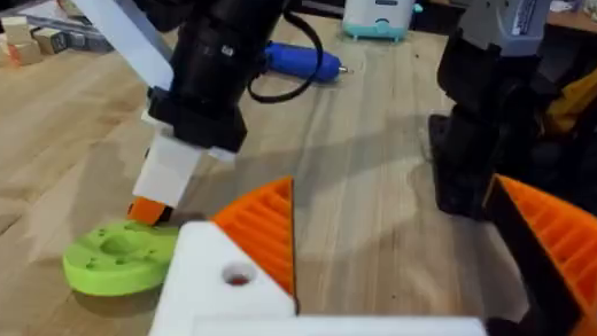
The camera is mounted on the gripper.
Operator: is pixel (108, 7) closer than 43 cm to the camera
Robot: yes
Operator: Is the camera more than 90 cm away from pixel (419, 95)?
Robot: no
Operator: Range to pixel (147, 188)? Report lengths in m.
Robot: 0.292 m.
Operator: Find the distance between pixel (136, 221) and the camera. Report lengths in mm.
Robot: 338 mm from the camera.
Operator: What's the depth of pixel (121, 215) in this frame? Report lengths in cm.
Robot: Approximately 38.6 cm.
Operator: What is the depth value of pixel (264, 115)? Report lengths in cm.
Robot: I'd estimate 55.8 cm.
